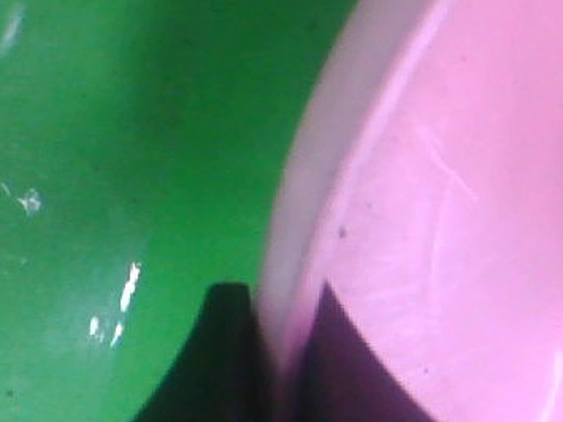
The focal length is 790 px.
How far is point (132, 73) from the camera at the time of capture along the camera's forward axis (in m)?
0.170

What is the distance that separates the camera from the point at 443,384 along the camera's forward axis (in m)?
0.144

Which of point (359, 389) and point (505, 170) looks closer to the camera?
point (359, 389)

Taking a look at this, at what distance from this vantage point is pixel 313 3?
17.9cm

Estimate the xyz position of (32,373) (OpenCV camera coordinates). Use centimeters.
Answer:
(-5.8, 3.8, 18.9)

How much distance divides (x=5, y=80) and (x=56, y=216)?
0.033 metres

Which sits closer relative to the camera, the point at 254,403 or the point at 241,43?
the point at 254,403

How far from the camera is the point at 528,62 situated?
12.8 cm

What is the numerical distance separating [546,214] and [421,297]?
28 millimetres

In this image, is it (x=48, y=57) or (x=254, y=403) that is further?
(x=48, y=57)

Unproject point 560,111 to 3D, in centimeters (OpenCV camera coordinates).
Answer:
(4.8, -1.7, 13.7)

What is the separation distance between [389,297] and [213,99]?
70 mm

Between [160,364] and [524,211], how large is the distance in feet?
0.330

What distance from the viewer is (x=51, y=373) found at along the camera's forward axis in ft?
0.627

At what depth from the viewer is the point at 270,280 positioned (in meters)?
0.104

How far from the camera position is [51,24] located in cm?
16.0

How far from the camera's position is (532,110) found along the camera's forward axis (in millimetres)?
133
